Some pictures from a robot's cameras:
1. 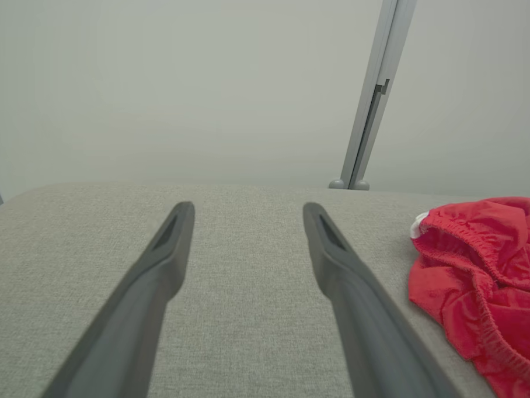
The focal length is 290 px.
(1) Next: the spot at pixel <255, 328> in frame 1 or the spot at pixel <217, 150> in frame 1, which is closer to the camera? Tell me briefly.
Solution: Should be the spot at pixel <255, 328> in frame 1.
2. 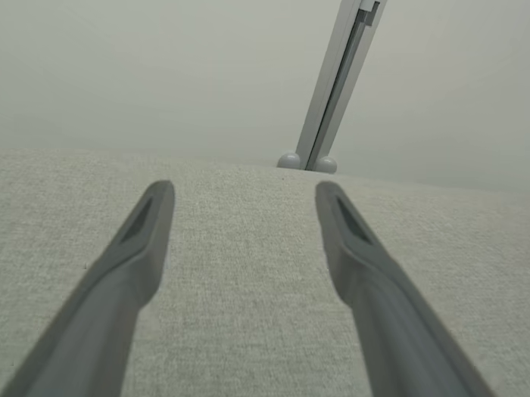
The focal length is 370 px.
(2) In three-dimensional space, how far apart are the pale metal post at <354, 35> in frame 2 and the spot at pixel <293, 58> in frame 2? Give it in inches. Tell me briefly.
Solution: Around 4.1 inches.
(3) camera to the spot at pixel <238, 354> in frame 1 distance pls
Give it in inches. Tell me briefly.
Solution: 8.7 inches or so.
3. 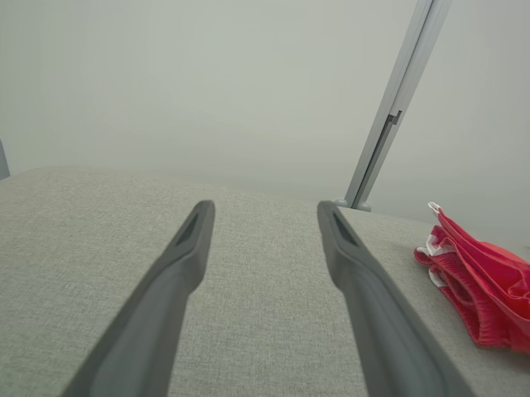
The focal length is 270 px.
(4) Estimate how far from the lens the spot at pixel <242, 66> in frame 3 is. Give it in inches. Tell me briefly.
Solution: Approximately 24.1 inches.
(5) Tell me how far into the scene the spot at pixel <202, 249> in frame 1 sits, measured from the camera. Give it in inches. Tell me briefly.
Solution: It's 12.5 inches away.
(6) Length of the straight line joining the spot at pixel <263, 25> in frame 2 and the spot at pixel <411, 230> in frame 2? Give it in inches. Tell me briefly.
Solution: Roughly 14.8 inches in a straight line.
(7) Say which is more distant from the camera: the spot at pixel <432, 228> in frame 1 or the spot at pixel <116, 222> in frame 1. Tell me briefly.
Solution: The spot at pixel <116, 222> in frame 1 is deeper.
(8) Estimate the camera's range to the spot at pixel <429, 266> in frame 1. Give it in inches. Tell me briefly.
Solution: The camera is 11.4 inches from the spot at pixel <429, 266> in frame 1.
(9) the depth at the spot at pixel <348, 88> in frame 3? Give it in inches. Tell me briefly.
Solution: Close to 24.3 inches.
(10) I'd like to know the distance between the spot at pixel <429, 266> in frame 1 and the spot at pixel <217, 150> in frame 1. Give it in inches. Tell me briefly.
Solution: Somewhere around 22.1 inches.
